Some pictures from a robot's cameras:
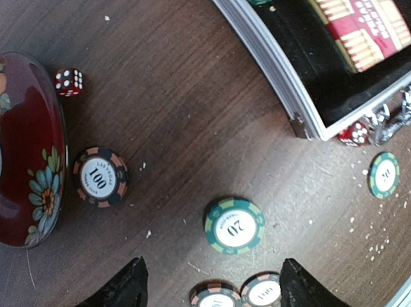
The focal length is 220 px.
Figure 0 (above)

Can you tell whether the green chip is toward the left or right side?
right
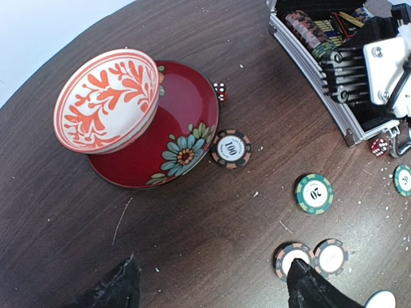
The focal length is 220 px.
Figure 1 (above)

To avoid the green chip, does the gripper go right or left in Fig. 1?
left
